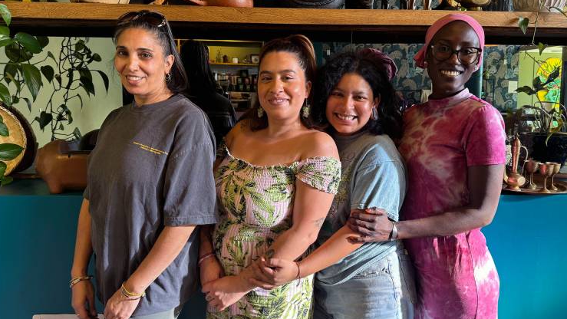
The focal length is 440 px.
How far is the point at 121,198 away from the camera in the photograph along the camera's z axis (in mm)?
1204

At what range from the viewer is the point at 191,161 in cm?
120

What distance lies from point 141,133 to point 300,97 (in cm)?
46

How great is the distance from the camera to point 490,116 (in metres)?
1.25

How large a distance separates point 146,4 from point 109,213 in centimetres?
84

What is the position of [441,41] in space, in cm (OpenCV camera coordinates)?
(48, -36, 133)

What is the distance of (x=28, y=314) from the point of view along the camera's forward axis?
1670mm

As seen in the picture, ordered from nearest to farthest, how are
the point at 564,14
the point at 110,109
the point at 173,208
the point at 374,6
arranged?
the point at 173,208 → the point at 564,14 → the point at 110,109 → the point at 374,6

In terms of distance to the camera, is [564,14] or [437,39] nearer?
[437,39]

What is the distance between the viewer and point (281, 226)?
4.13ft

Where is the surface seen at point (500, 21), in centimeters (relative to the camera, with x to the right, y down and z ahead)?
(80, -51, 161)

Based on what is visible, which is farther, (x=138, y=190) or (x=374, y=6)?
(x=374, y=6)

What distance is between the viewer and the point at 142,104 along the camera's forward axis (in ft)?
4.24

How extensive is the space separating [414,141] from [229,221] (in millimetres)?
625

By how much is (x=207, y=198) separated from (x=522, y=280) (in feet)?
4.26

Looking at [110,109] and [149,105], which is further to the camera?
[110,109]

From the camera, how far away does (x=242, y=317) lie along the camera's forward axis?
1.28m

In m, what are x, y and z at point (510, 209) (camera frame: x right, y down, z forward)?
(0.86, 0.19, 1.67)

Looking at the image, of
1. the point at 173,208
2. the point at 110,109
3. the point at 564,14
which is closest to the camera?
the point at 173,208

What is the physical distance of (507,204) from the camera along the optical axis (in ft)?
5.46

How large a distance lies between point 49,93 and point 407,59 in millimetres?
4217

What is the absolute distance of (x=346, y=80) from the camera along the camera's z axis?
1.36 meters

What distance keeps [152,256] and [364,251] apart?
60cm
